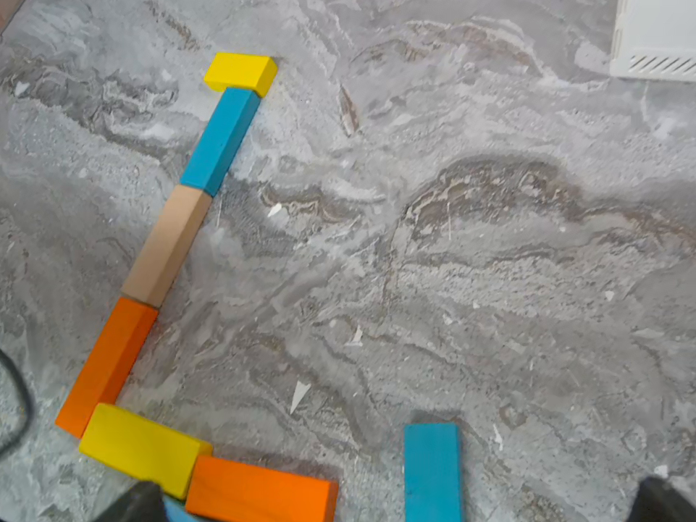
(1) quick check: the spot at (x=374, y=374) or the spot at (x=45, y=329) closer to cam?
Solution: That's the spot at (x=374, y=374).
(2) Give me the range from the camera to the spot at (x=668, y=514).
Solution: Its depth is about 0.081 metres.
(3) Can you tell if the spot at (x=269, y=220) is closer to the camera than the spot at (x=190, y=472)?
Solution: nope
(4) How far is the spot at (x=392, y=478) from where the picture was taken?
Solution: I'd estimate 0.284 metres.
